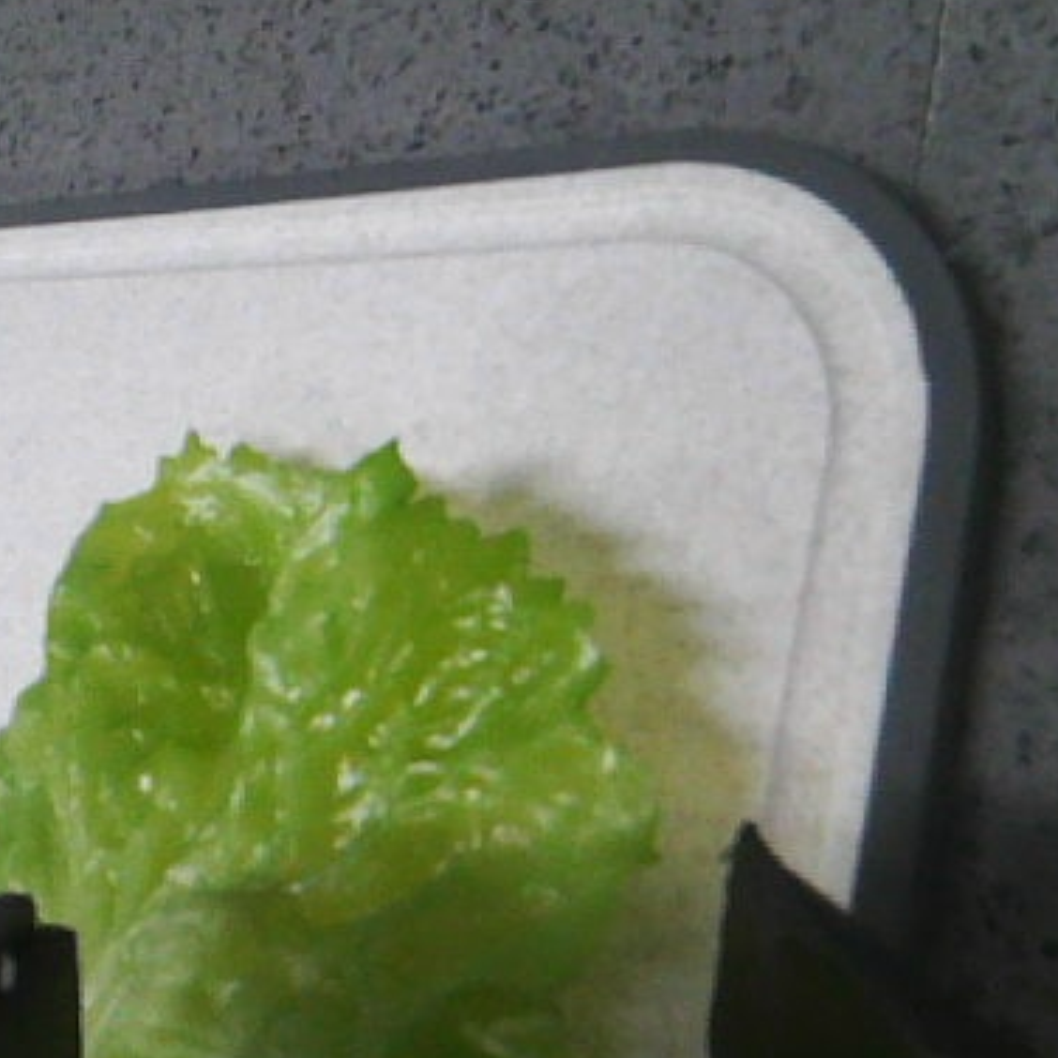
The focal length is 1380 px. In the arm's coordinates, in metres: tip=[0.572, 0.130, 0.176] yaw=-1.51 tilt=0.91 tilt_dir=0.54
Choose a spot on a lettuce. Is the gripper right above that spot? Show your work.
Lettuce: pixel (302, 918)
Where the gripper would land: (510, 1014)
Error right in the picture ≈ -0.021 m
Error up in the picture ≈ 0.010 m
Picture right, in the arm's axes = (cos(yaw), sin(yaw)) = (cos(-1.51), sin(-1.51)) = (0.061, -0.998)
Picture up, in the arm's axes = (-sin(yaw), cos(yaw)) = (0.998, 0.061)
Move = error right × picture right + error up × picture up = -0.021 × (0.061, -0.998) + 0.010 × (0.998, 0.061) = (0.009, 0.022) m
New position = tip + move = (0.572, 0.130) + (0.009, 0.022) = (0.581, 0.152) m
Length of the move = √(0.009² + 0.022²) = 0.024 m
Lined up (within 0.02 m)? 0.024 ≥ 0.02, so no
